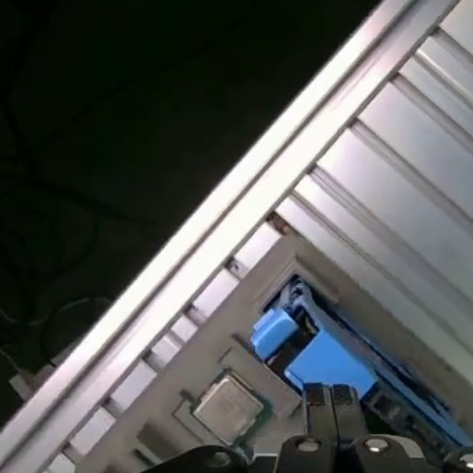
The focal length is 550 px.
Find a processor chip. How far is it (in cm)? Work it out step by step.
Location: (226, 404)
Opposite edges: (209, 430), (249, 386)
Span in pixels = sqrt((249 - 209)^2 + (430 - 386)^2) = 59 px
Actual span: about 3.6 cm
Distance = focal length * actual span / span in pixels = 550 * 3.6 / 59 = 33.6 cm
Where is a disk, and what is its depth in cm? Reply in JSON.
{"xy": [314, 362], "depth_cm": 19.2}
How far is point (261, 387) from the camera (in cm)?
33.1
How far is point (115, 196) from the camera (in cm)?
119.6
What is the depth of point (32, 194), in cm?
119.9
